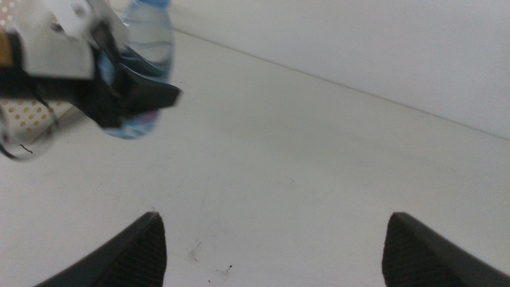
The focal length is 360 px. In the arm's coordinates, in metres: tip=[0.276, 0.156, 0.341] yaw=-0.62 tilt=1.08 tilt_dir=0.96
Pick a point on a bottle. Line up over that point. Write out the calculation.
Bottle: pixel (147, 55)
Spot straight below the gripper: below the picture
Error right in the picture ~ -0.105 m
Error up in the picture ~ 0.223 m
Picture right, in the arm's axes = (cos(yaw), sin(yaw)) = (cos(-0.62), sin(-0.62)) = (0.814, -0.581)
Picture up, in the arm's axes = (-sin(yaw), cos(yaw)) = (0.581, 0.814)
Move = error right * picture right + error up * picture up = -0.105 * (0.814, -0.581) + 0.223 * (0.581, 0.814) = (0.044, 0.243) m
Goal = tip + move = (0.276, 0.156) + (0.044, 0.243) = (0.320, 0.399) m
Length of the move = sqrt(0.044**2 + 0.243**2) = 0.247 m
Lined up before moving (within 0.02 m)? 0.247 >= 0.02, so no
